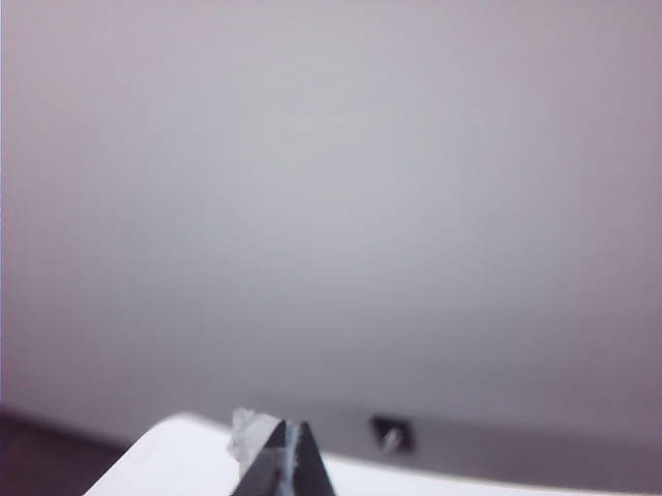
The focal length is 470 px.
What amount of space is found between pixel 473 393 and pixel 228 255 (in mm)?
543

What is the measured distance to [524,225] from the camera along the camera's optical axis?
676 millimetres

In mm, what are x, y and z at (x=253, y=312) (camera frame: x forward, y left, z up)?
(1021, 180, -144)

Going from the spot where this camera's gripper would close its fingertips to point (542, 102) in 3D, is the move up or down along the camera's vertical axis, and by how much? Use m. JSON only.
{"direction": "up", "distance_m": 0.219}

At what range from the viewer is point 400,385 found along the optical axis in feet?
3.077

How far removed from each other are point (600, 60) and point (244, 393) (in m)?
1.023

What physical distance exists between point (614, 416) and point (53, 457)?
1841 mm

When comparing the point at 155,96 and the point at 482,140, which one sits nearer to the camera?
the point at 482,140

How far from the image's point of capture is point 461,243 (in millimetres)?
731

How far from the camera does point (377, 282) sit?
2.748 ft

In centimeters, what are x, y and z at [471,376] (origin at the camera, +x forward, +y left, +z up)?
(84.6, -24.1, -23.4)

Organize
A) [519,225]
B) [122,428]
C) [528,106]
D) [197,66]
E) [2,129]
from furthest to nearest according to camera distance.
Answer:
1. [122,428]
2. [2,129]
3. [197,66]
4. [519,225]
5. [528,106]

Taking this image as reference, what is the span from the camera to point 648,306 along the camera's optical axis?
65.3cm

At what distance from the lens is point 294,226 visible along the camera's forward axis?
2.806 feet

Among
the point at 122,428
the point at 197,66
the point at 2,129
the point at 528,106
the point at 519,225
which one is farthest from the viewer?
the point at 122,428

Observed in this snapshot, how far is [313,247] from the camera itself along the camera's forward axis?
860 millimetres

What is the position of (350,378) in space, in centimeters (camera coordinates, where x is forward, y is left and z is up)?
(99.4, -2.8, -28.0)

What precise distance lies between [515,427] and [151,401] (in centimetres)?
102.7

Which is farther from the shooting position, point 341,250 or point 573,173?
point 341,250

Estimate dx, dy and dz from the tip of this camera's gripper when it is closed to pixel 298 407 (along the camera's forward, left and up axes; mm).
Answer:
(1036, 84, -350)

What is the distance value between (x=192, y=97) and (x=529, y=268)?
612 mm

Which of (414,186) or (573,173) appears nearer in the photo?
(573,173)

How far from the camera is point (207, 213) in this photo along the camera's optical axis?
0.929m

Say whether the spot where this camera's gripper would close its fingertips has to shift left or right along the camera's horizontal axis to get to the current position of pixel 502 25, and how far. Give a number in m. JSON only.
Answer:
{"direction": "right", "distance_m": 0.210}

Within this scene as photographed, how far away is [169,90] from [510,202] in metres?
0.592

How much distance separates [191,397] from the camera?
1.294 metres

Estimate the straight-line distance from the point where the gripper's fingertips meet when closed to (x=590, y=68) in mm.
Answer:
610
